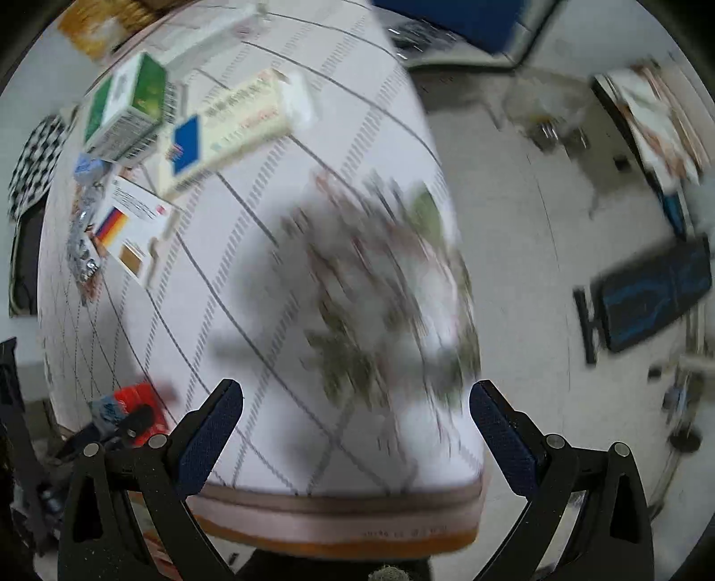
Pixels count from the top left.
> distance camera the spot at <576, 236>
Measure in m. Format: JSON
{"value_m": 0.76}
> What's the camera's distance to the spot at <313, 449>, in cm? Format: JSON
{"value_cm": 15}
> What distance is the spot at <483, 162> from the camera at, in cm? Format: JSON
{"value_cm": 80}
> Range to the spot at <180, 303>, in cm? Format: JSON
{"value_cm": 16}
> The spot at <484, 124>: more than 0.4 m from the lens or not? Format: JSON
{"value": true}
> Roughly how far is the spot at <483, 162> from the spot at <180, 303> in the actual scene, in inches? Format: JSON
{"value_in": 39}
